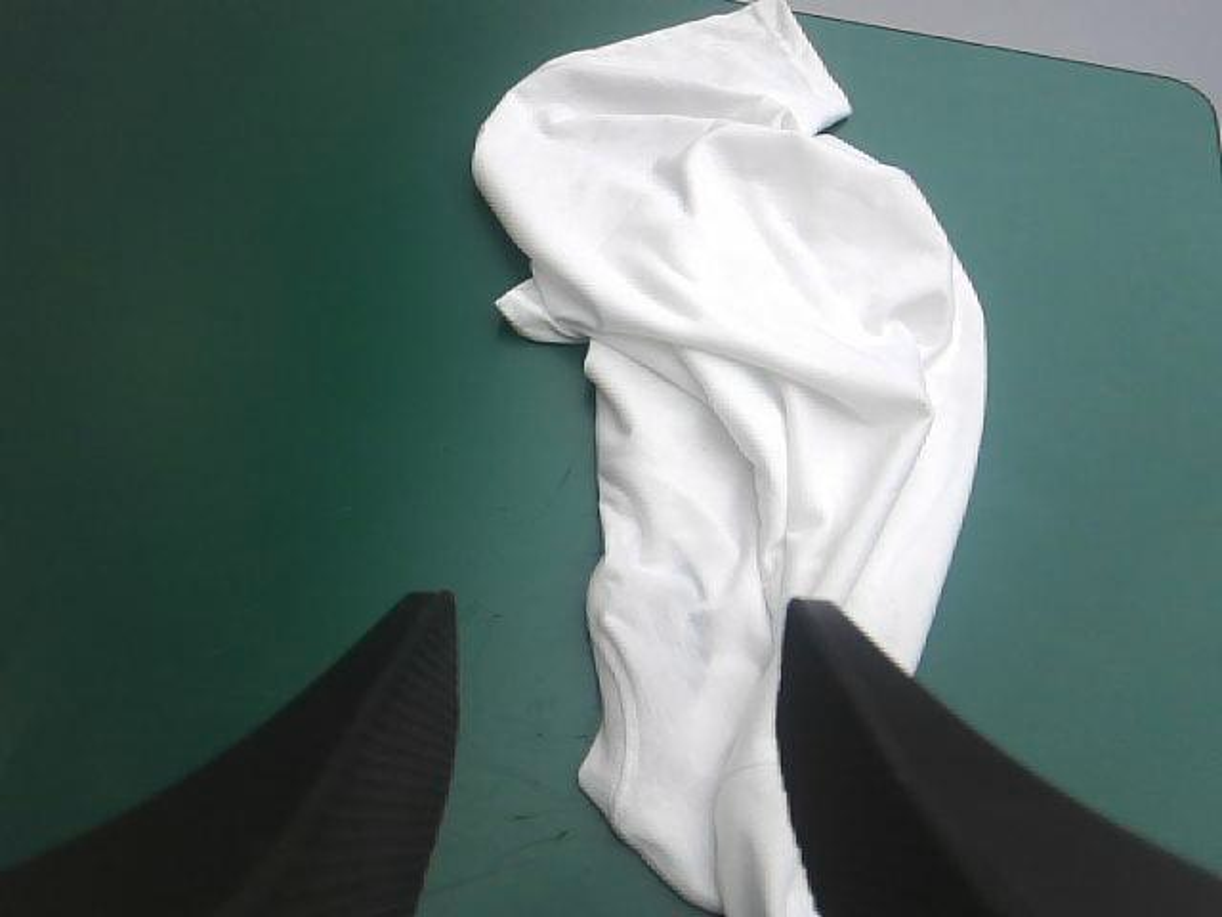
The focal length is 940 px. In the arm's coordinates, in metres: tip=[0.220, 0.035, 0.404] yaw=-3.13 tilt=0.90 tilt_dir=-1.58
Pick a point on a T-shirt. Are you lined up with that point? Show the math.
T-shirt: pixel (764, 344)
Going straight down, the gripper lands at: (577, 883)
Gap right in the picture: about 0.087 m
Gap up in the picture: about 0.245 m
Picture right, in the arm's axes = (cos(yaw), sin(yaw)) = (cos(-3.13), sin(-3.13)) = (-1.000, -0.012)
Picture up, in the arm's axes = (-sin(yaw), cos(yaw)) = (0.012, -1.000)
Move = gap right * picture right + gap up * picture up = 0.087 * (-1.000, -0.012) + 0.245 * (0.012, -1.000) = (-0.084, -0.246) m
Target = tip + move = (0.220, 0.035) + (-0.084, -0.246) = (0.136, -0.211) m
Distance to move = sqrt((-0.084)^2 + (-0.246)^2) = 0.260 m
Lined up (within 0.02 m)? 0.260 >= 0.02, so no
